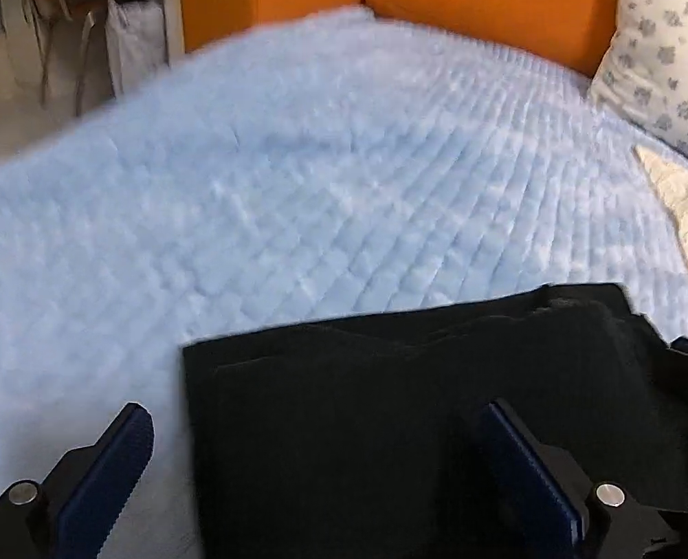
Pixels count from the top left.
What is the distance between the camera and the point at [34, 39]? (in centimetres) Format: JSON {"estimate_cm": 138.2}
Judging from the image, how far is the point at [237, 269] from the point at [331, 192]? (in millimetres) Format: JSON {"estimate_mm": 122}
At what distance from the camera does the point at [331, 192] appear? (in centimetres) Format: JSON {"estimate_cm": 34.6}
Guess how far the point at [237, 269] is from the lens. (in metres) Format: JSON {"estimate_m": 0.261}
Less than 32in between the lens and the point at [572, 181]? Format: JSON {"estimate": true}
